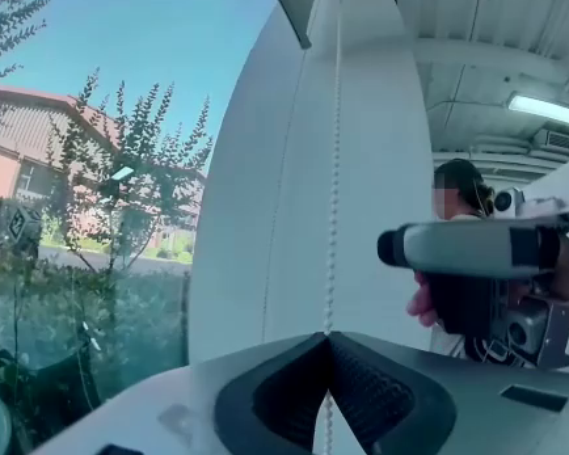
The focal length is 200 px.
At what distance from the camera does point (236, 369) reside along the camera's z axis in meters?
0.066

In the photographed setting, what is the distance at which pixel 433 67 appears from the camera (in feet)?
3.488

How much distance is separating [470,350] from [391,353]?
614mm

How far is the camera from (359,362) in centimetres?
6.7

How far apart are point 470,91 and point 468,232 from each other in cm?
219.8

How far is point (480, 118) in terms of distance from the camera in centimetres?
127.7

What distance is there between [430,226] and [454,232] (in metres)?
0.012

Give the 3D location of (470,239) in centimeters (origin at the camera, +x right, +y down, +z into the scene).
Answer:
(7.6, 0.4, 6.0)

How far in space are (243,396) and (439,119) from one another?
8.201ft

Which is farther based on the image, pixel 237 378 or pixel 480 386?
pixel 237 378

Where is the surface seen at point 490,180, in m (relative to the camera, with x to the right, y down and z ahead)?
(2.458, -0.629, 1.596)

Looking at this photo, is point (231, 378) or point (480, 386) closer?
point (480, 386)

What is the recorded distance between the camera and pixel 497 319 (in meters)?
0.079

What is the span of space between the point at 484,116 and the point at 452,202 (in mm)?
1881

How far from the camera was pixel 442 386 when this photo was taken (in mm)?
38

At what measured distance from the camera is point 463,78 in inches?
39.79

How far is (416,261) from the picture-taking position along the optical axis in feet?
0.269

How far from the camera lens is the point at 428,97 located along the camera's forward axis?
53.47 inches

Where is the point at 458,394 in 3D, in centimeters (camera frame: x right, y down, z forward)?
(4.8, 4.8, 3.2)

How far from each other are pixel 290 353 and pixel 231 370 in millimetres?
26
